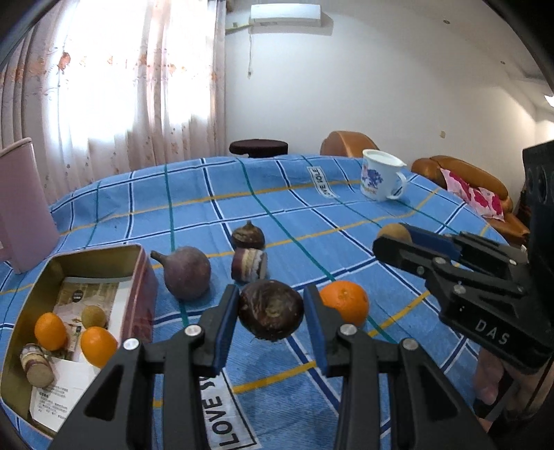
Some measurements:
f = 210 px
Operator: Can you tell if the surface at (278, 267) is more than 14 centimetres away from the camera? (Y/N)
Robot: Y
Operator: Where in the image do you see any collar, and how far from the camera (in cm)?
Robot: I don't see any collar in this image.
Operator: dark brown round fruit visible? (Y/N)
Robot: Y
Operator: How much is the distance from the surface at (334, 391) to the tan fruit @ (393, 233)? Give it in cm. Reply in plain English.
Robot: It comes to 12.2 centimetres.
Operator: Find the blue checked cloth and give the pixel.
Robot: (277, 208)
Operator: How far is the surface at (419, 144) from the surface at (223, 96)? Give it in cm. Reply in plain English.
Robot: ~247.5 centimetres
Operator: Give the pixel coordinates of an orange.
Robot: (345, 305)
